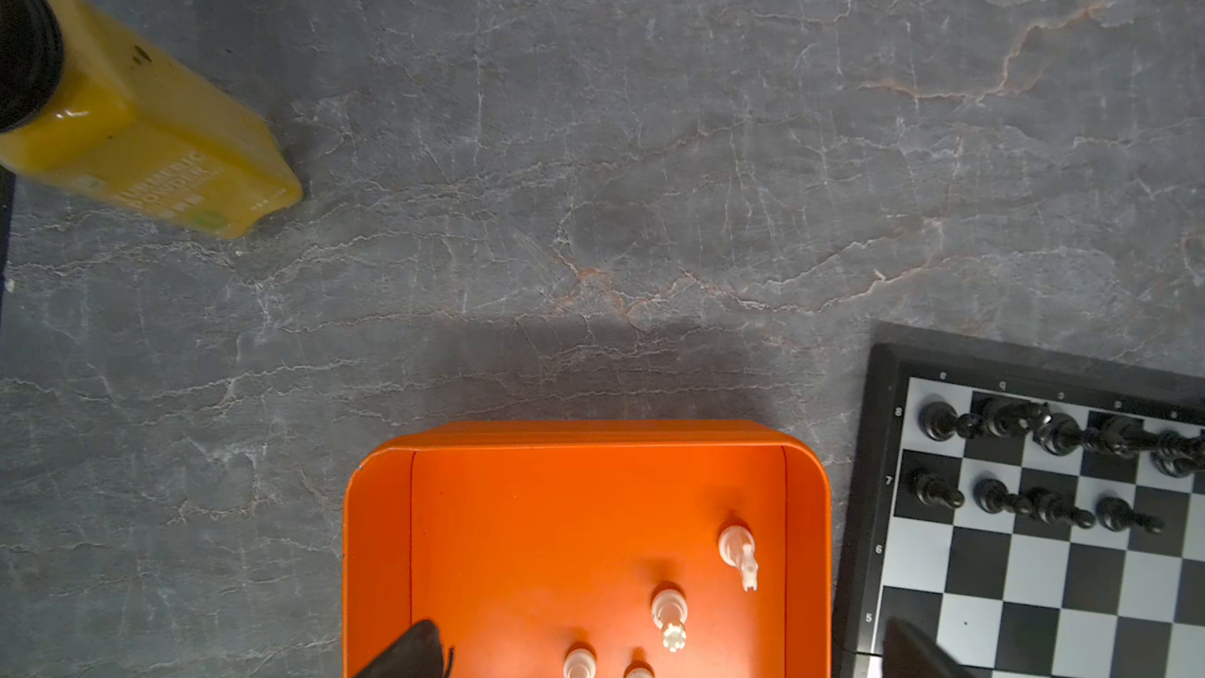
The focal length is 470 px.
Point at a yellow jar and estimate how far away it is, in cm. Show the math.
Location: (114, 123)
Opposite edges: (109, 202), (158, 48)
Apparent size = sqrt((158 - 109)**2 + (202 - 48)**2) = 162 px
Real size ~ 5.3 cm
Depth = focal length * real size / apparent size = 470 * 5.3 / 162 = 15.4 cm
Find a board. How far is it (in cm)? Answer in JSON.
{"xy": [1158, 648], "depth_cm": 24.3}
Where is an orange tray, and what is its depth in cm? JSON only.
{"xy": [522, 533], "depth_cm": 23.0}
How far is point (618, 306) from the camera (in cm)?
23.6
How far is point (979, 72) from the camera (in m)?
0.249
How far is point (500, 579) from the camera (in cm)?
22.9
